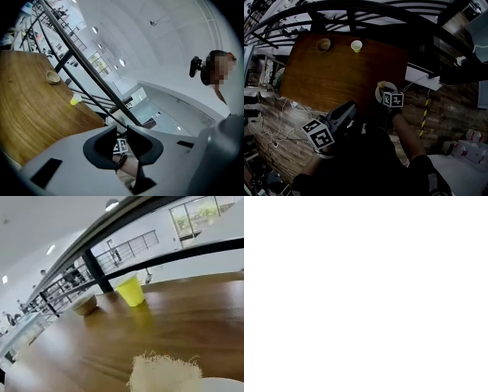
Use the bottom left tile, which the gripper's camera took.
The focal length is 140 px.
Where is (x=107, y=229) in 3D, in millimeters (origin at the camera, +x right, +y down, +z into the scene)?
(-65, -257, 580)

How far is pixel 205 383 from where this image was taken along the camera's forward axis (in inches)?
4.25

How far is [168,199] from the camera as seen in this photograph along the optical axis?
0.370 meters

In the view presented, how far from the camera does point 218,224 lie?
1.444m

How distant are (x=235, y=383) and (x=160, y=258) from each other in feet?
1.559

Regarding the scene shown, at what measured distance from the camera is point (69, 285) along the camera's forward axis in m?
5.350

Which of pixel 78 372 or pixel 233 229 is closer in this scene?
pixel 78 372

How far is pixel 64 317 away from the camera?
75.0 cm

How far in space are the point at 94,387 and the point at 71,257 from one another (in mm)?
785

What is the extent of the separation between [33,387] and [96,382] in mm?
236

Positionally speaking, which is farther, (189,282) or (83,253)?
(83,253)

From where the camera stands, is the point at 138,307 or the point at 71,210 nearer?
the point at 138,307

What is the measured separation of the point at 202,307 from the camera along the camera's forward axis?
23.2 cm

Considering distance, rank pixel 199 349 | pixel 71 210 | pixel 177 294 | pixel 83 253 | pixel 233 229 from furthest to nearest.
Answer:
1. pixel 71 210
2. pixel 233 229
3. pixel 83 253
4. pixel 177 294
5. pixel 199 349

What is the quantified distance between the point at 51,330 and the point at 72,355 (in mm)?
410

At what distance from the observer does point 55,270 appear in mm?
1078

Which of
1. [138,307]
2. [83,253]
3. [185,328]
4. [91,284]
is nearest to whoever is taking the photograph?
[185,328]

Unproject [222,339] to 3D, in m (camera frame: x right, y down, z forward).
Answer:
(0.132, 0.056, 0.148)

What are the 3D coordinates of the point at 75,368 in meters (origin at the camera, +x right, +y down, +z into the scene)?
(-0.106, 0.152, 0.277)

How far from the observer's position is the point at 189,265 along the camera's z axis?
199.4cm

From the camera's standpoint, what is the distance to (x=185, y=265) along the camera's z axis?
203.3 cm

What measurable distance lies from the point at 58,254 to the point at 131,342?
5874 millimetres

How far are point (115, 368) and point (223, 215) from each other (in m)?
1.944
